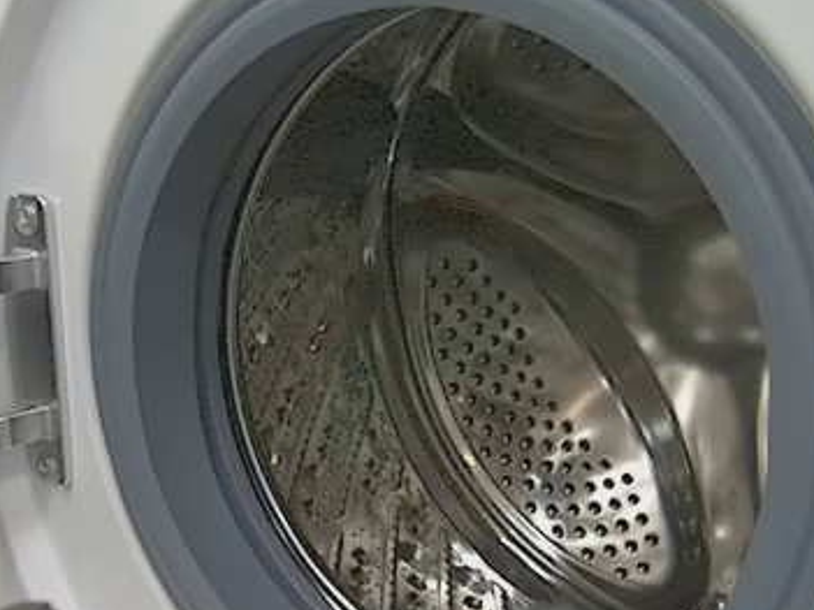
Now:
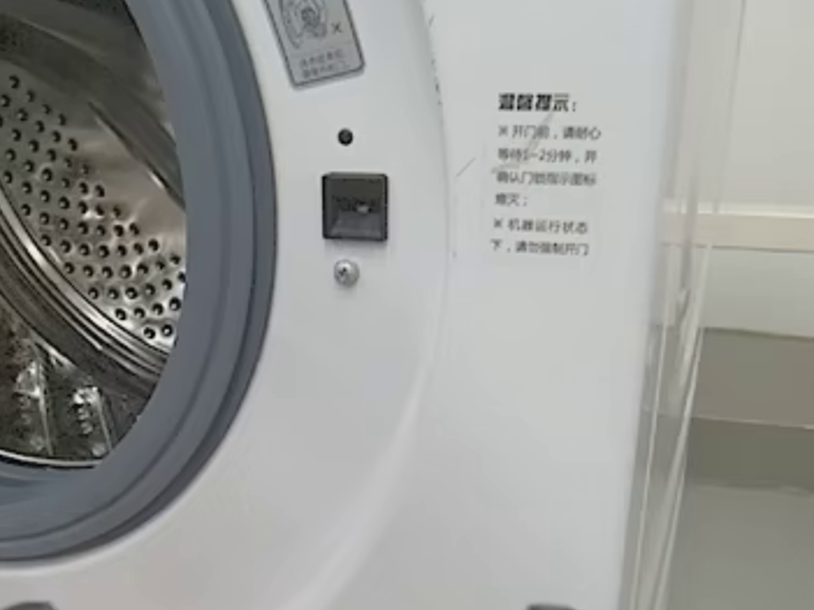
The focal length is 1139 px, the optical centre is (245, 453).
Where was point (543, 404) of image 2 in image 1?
out of view
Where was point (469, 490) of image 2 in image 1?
out of view
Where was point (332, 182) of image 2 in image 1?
out of view
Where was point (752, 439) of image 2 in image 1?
out of view
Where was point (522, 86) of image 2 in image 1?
out of view
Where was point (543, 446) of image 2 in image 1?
out of view
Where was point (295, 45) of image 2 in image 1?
out of view
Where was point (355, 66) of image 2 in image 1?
out of view
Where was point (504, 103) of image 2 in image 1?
out of view
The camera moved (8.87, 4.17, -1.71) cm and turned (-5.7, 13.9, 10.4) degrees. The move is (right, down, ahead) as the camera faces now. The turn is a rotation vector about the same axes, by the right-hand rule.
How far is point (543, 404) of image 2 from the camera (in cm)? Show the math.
In image 1: out of view, so can't triangulate
Depth: about 35.0 cm
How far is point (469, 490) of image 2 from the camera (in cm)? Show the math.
In image 1: out of view, so can't triangulate
Depth: about 37.3 cm
